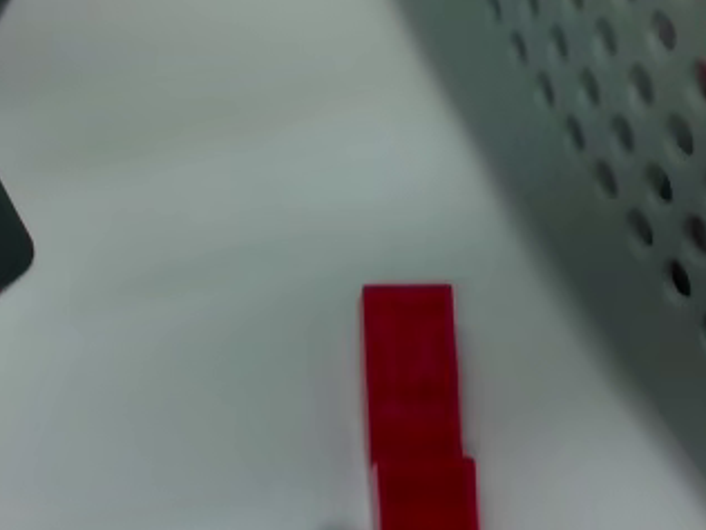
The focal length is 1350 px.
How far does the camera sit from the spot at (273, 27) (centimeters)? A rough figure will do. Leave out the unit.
29
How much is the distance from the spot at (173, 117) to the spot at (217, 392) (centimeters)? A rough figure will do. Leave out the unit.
7
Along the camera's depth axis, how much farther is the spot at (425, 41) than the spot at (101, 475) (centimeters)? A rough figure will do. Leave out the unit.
5
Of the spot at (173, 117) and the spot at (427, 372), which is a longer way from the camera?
spot at (173, 117)
